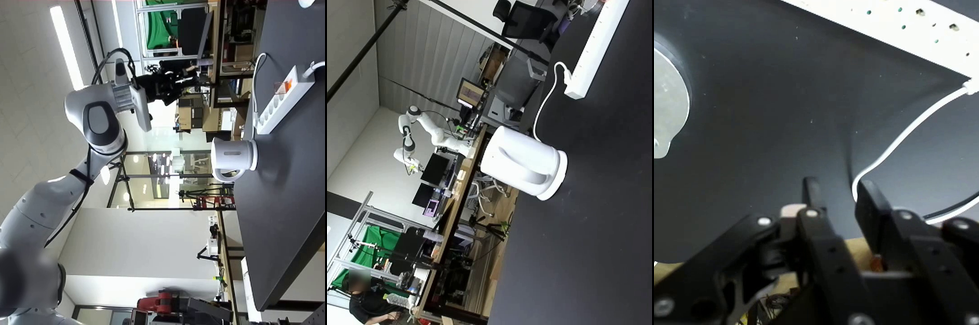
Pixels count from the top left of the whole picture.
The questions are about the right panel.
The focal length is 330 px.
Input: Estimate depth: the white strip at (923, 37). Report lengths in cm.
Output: 36.8
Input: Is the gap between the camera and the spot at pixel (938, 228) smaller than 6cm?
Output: No
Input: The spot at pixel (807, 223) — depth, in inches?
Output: 4.8
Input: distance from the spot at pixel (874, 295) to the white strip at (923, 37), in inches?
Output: 13.3
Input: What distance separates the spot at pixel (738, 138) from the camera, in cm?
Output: 45.1
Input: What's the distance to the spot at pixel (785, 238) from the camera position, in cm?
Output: 12.0
